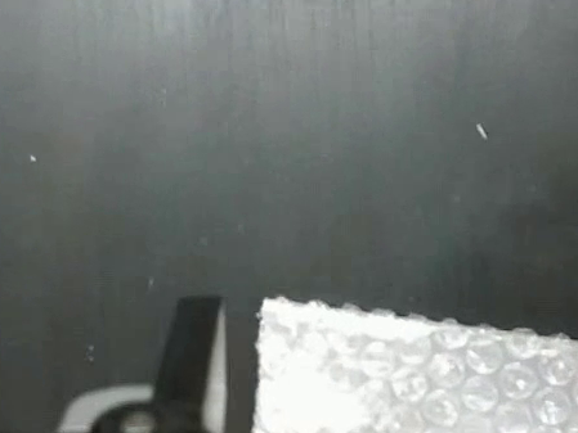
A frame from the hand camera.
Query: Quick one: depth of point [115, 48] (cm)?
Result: 30.2 centimetres or so.
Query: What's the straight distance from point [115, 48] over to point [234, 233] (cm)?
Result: Around 7.0 centimetres.
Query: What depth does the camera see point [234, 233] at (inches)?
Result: Point [234, 233] sits about 11.9 inches away.
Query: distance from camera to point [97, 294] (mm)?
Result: I'd estimate 316 millimetres.
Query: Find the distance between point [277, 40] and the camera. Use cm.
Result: About 29.1 centimetres.
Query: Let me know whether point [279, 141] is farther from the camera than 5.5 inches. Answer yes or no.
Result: Yes
